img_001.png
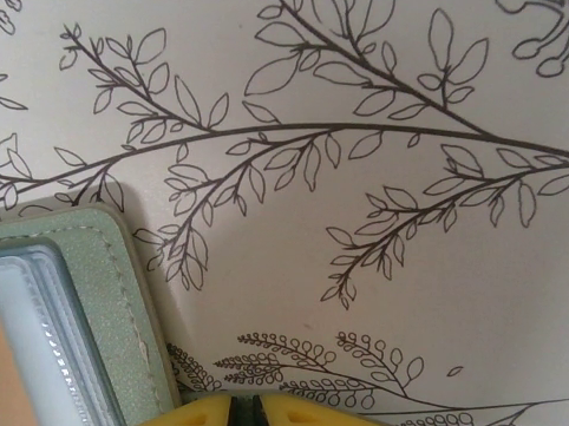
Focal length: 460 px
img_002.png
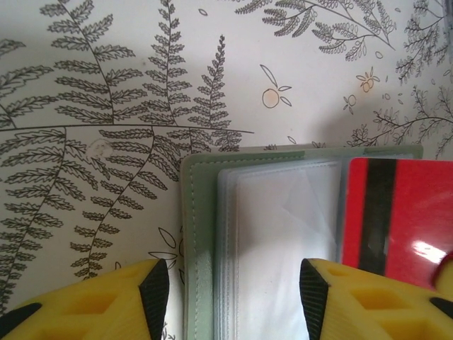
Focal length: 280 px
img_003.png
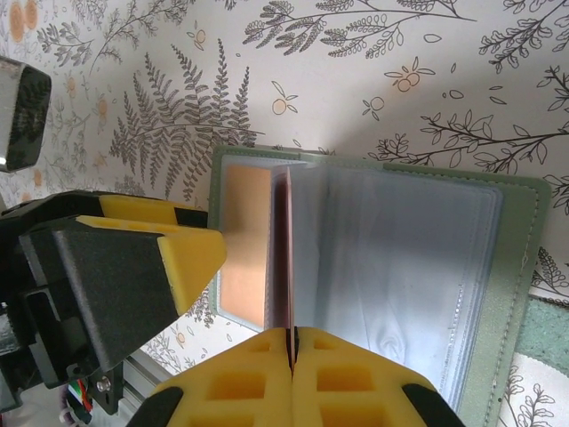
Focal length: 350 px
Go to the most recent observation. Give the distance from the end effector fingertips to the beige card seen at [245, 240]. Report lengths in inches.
Roughly 4.0 in.
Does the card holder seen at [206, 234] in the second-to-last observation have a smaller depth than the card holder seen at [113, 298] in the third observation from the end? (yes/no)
No.
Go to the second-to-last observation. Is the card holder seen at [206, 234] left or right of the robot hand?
Left.
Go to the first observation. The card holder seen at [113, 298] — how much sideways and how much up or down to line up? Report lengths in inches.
Left by 1.0 in, up by 1.0 in.
